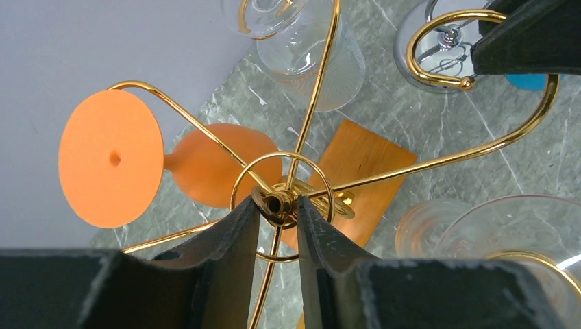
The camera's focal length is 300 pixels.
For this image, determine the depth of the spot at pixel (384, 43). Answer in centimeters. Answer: 46.3
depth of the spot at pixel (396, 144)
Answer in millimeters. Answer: 443
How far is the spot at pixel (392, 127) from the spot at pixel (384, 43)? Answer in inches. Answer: 5.4
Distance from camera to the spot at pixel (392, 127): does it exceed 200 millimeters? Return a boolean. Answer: True
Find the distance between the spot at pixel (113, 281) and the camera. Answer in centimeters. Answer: 3.3
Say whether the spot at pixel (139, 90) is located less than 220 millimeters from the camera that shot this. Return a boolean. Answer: False
